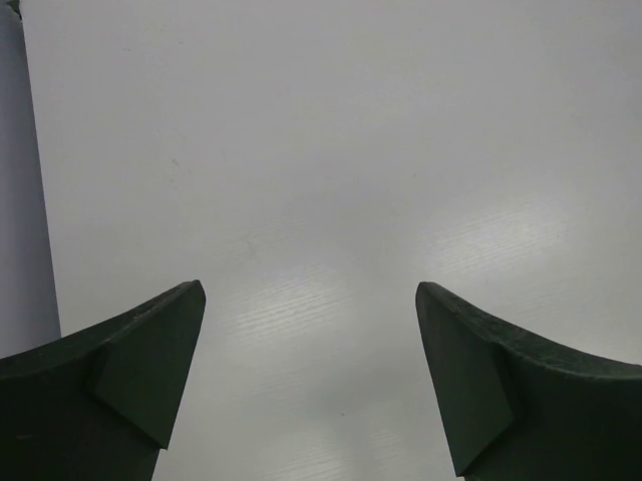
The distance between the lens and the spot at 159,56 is 17.8 in.
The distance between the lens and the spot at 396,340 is 14.7 in.
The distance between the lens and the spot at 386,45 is 17.7 in.
